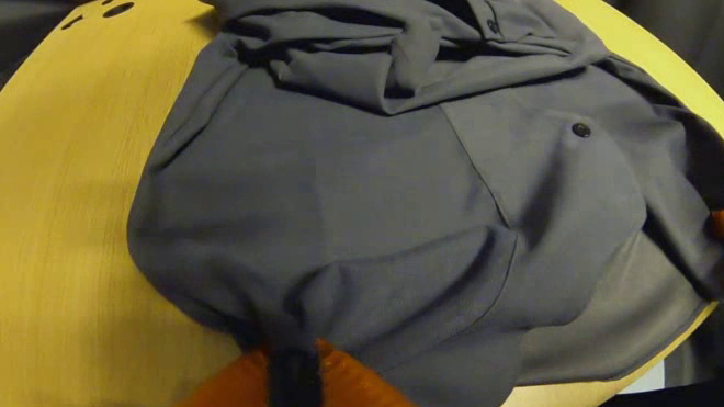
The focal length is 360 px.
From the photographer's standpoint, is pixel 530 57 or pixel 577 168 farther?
pixel 530 57

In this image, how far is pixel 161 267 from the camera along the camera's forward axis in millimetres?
152

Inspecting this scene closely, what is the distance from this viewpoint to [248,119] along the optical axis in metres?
0.222

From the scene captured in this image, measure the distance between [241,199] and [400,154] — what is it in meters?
0.098

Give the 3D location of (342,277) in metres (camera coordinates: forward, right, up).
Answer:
(0.154, -0.008, -0.037)

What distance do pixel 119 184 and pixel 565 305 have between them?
0.272 m

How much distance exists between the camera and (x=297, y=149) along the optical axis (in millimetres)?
208

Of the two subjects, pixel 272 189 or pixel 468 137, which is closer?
pixel 272 189

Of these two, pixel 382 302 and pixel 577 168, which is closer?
pixel 382 302

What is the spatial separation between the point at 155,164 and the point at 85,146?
3.34 inches

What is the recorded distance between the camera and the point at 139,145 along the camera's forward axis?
20.8 centimetres

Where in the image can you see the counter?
(35, 250)

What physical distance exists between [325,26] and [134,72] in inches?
7.45

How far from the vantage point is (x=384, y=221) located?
7.16 inches

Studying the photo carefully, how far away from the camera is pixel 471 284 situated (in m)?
0.154

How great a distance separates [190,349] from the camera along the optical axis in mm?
137

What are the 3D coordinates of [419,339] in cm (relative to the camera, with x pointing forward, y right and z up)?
(14.1, 2.7, -6.6)

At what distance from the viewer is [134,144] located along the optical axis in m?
0.208

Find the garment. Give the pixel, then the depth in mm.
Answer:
[364,206], 186 mm
